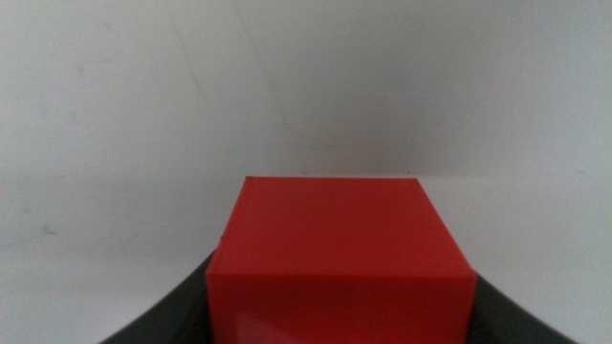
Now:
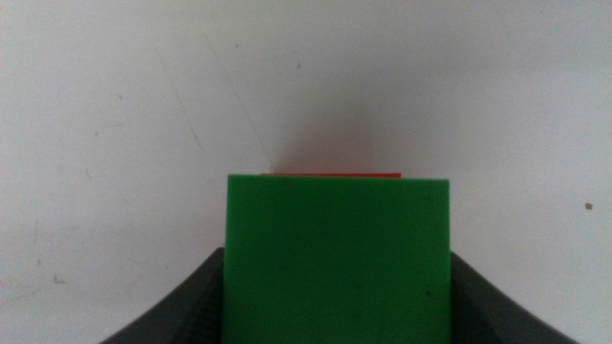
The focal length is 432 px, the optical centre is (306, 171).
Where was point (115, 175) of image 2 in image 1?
[104, 121]
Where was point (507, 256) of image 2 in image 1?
[547, 243]
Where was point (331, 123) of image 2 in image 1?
[360, 75]
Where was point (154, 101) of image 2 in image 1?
[147, 34]
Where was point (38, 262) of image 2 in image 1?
[26, 210]
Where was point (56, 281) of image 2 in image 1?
[47, 231]
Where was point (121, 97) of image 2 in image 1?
[108, 27]
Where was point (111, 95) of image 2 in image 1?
[95, 23]
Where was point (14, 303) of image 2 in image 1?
[5, 250]
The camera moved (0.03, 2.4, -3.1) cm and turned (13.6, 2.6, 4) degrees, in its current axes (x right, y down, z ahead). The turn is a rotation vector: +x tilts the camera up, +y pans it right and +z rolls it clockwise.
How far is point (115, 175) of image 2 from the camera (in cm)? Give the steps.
In image 1: (104, 121)
Lens distortion: small
Corrected for the turn = (104, 121) rotated by (-13.6, -2.6, -4) degrees = (79, 239)
Disparity in y = 239 - 175 = 64 px
Pixels from centre = 239 - 171 = 68 px
Depth = (focal length * move down - pixels from centre * move ahead) / disparity = (432 * 2.4 - 68 * (-3.1)) / 64 = (1036.8 - (-210.8)) / 64 = 1247.6 / 64 = 19.5 cm
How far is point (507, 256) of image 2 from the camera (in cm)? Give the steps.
In image 1: (547, 243)
Lens distortion: small
Corrected for the turn = (547, 243) rotated by (-13.6, -2.6, -4) degrees = (545, 334)
Disparity in y = 334 - 256 = 78 px
Pixels from centre = 334 - 171 = 163 px
Depth = (focal length * move down - pixels from centre * move ahead) / disparity = (432 * 2.4 - 163 * (-3.1)) / 78 = (1036.8 - (-505.3)) / 78 = 1542.1 / 78 = 19.8 cm
